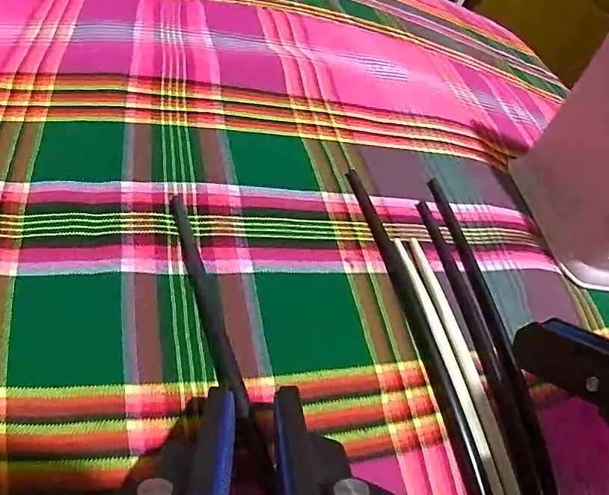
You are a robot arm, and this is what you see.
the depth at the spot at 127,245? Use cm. About 14.4 cm.
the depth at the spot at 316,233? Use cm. About 17.8 cm.
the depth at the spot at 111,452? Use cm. About 10.5 cm.
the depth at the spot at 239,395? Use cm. About 12.8 cm.
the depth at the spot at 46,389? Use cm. About 10.7 cm.
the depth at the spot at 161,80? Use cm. About 20.2 cm.
